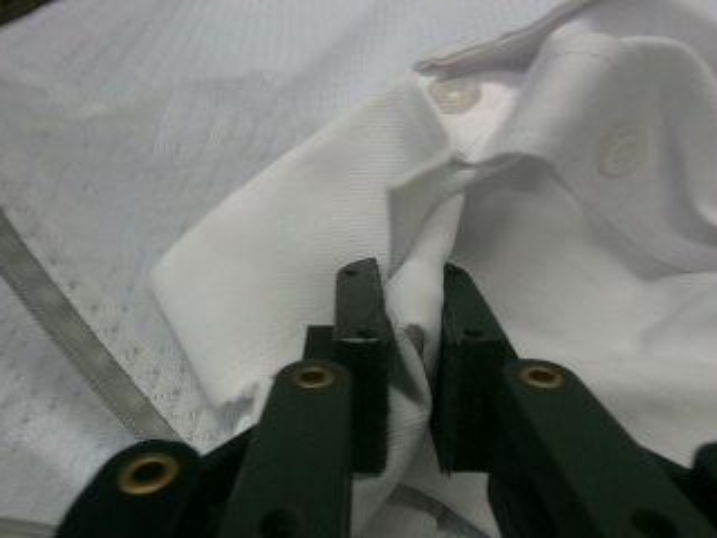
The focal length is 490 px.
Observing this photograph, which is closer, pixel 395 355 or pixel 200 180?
pixel 395 355

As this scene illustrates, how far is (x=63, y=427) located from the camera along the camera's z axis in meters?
0.13

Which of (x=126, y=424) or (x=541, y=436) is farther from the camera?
(x=126, y=424)

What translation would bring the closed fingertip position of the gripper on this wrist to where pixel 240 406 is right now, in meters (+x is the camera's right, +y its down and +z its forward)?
(-0.038, 0.028, 0.009)

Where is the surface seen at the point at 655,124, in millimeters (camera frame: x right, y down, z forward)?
(92, -45, 150)

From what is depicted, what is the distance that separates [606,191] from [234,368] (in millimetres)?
126

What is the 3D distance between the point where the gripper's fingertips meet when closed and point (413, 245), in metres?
0.01

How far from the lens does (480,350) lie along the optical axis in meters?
0.08

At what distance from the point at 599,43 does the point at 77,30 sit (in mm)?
261

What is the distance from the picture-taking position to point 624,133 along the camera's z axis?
0.14 m

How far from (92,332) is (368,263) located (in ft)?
0.29

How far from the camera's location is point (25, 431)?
0.438ft

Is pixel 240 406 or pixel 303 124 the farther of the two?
pixel 303 124

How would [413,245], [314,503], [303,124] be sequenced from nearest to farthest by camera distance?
[314,503] → [413,245] → [303,124]

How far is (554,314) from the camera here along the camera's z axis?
154 millimetres

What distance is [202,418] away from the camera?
123 millimetres

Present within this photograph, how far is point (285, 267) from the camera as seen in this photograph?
0.397 ft

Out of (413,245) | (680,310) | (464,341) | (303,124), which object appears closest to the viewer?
(464,341)

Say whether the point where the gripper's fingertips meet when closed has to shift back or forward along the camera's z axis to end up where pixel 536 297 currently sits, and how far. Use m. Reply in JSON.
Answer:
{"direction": "forward", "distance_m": 0.043}

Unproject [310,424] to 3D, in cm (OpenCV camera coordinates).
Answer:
(-0.6, 2.0, 6.3)

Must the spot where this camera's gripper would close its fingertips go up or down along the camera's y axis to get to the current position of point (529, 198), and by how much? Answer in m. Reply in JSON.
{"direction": "up", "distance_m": 0.028}

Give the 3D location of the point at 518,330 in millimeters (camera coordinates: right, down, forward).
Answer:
(49, 19, 148)

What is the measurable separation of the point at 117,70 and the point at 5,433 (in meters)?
0.17

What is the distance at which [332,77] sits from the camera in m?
0.23

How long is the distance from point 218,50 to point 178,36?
2.8 centimetres

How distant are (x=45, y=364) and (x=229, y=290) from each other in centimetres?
6.0

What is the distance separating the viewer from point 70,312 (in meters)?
0.15
